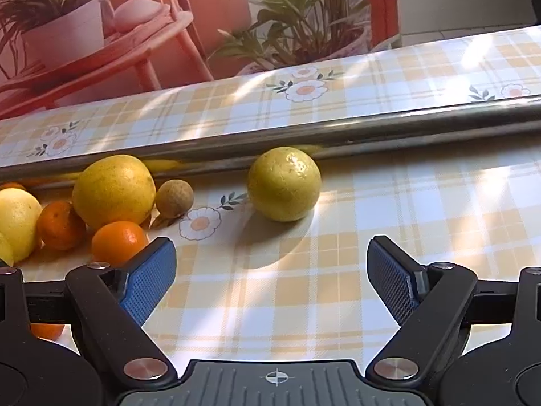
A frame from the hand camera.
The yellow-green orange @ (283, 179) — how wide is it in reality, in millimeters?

45 millimeters

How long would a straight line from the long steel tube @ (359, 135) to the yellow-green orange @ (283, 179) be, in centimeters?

6.9 centimeters

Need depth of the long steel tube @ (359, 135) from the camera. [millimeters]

289 millimeters

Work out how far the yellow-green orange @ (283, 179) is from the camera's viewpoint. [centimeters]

25.5 centimeters

